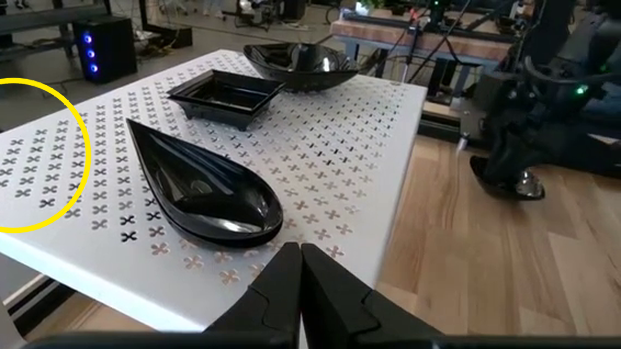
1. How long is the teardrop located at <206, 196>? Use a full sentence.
The span of the teardrop located at <206, 196> along its longest direction is 6.6 centimeters.
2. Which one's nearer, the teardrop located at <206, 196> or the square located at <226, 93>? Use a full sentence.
In the depth comparison of the teardrop located at <206, 196> and the square located at <226, 93>, the closer one is the teardrop.
